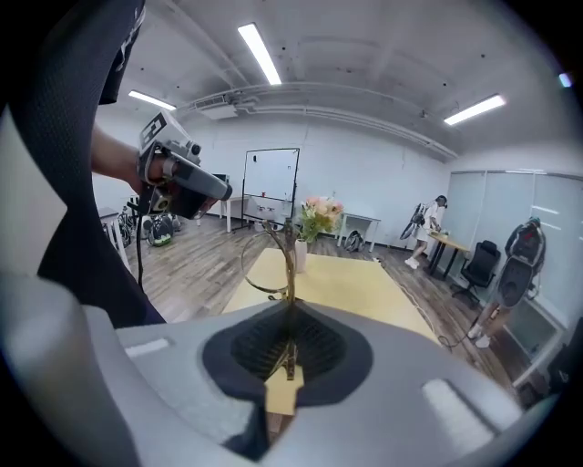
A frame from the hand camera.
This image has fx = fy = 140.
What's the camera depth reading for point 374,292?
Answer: 0.46 m
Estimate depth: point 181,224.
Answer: 2.93 m
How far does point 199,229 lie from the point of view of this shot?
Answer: 2.82 m
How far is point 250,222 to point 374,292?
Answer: 3.66 m
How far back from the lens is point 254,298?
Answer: 0.38 m
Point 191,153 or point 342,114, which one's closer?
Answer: point 191,153
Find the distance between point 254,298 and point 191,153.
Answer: 0.40 m
